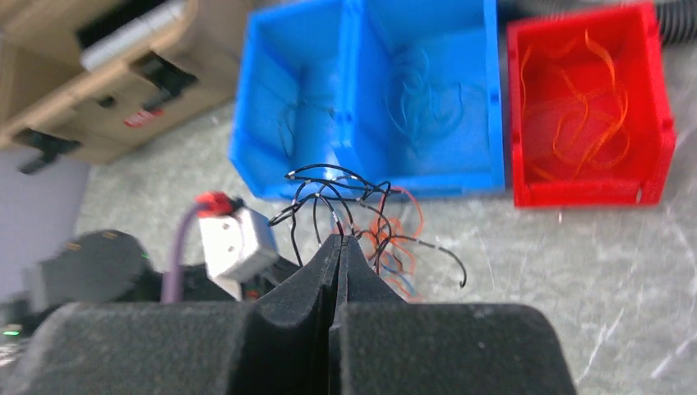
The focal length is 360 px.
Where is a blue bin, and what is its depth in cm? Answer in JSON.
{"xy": [422, 140], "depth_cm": 45.0}
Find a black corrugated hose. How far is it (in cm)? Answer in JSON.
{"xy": [671, 24], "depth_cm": 34.1}
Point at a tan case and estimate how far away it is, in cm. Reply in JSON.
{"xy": [34, 26], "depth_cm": 61.1}
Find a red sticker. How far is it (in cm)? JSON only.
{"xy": [139, 119], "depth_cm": 59.5}
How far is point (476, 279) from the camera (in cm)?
38.9
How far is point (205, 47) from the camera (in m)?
0.471
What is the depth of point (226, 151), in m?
0.586
